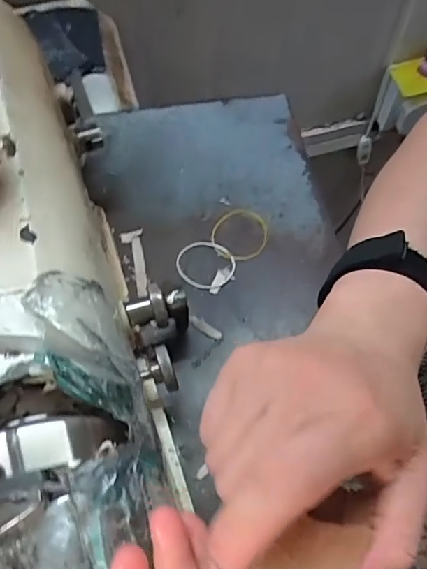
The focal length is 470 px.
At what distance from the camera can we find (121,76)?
58.8 centimetres

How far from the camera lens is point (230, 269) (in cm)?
44.1

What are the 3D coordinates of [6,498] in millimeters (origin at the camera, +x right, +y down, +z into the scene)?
(-92, 95, 190)

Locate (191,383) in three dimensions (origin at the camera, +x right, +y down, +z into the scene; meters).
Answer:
(-0.018, 0.085, 0.384)

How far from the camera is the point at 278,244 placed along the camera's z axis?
45.9 centimetres

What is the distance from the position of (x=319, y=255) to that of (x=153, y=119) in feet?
0.736

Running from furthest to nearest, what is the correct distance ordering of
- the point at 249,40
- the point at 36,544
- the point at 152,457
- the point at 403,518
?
the point at 249,40 → the point at 152,457 → the point at 36,544 → the point at 403,518

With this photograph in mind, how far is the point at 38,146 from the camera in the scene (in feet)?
1.155

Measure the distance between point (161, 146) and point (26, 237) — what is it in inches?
9.94

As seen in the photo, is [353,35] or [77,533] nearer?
[77,533]

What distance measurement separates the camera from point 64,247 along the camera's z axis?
30.4cm

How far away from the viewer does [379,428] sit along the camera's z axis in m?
0.142

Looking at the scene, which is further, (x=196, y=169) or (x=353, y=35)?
(x=353, y=35)

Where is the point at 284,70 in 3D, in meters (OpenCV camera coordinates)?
(0.111, -0.319, 0.852)

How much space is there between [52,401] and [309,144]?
0.744m

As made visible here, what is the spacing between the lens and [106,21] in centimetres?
61.6

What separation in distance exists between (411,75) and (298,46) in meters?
0.175

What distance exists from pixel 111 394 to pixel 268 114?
382 mm

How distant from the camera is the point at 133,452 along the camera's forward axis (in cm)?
23.3

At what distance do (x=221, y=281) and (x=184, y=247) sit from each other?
50 millimetres

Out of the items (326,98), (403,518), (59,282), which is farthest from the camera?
(326,98)

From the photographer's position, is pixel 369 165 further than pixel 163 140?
Yes

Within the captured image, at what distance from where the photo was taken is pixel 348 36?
795 millimetres
